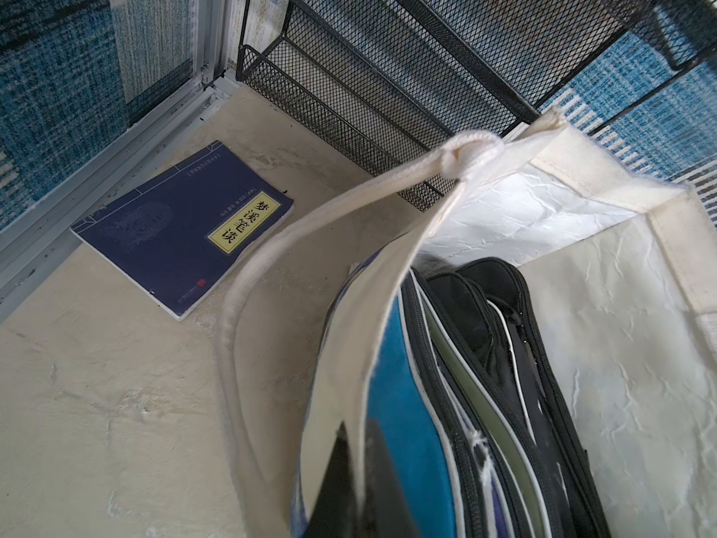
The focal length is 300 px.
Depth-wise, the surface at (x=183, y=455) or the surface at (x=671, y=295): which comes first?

The surface at (x=671, y=295)

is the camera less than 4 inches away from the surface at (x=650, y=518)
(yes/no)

No

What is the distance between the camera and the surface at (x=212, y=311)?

12.7 inches

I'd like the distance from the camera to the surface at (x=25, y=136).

10.3 inches

